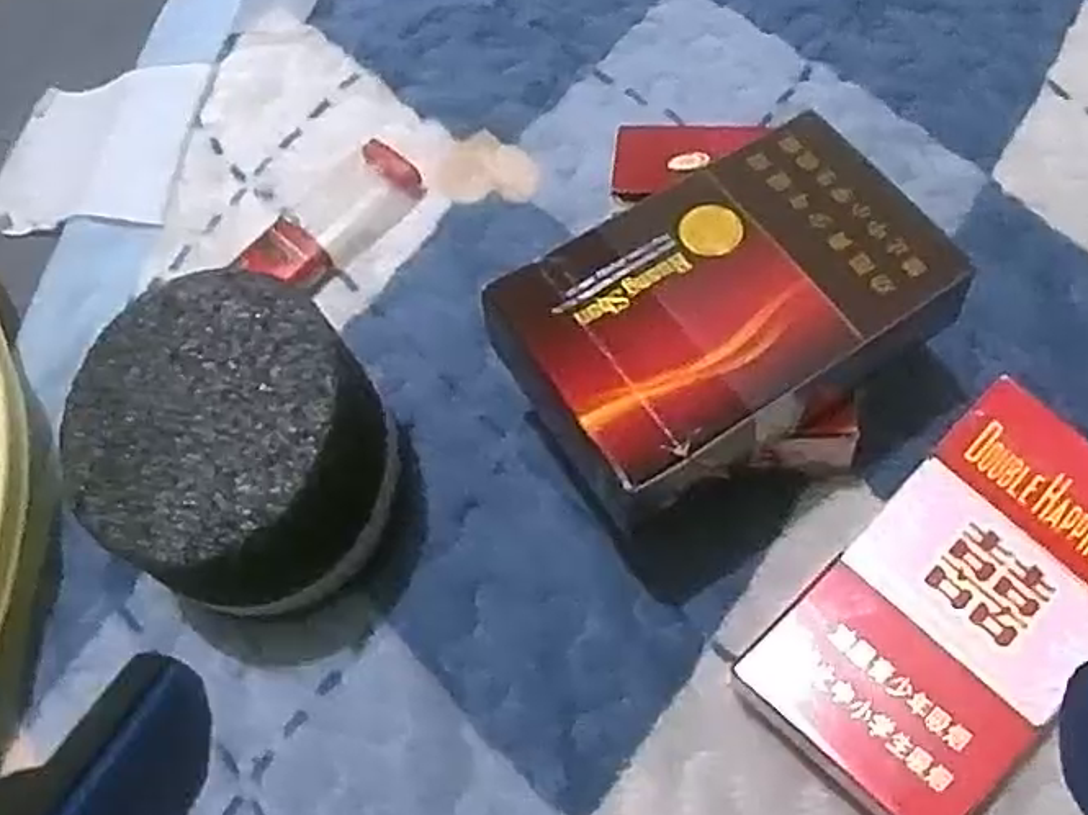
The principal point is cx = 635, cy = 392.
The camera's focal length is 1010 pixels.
**What translation vector, in millimeters, points from the camera to the black foam cylinder? Axes: x right, y down, z forward.**
(-80, 18, 185)

